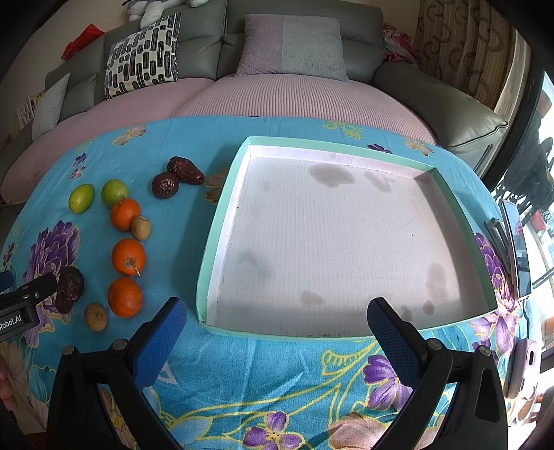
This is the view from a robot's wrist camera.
1. From the camera's point of view, is the surface at column 285, row 100 more than 75 centimetres away? (Y/N)
N
2. From the viewpoint of this shot, is the tray seen at column 222, row 215 under 30 centimetres away? (Y/N)
Y
3. The surface at column 200, row 303 is less than 6 centimetres from camera, true? (Y/N)
N
4. Find the depth of the surface at column 216, row 233. Roughly is fine. Don't use digits.
Seventeen centimetres
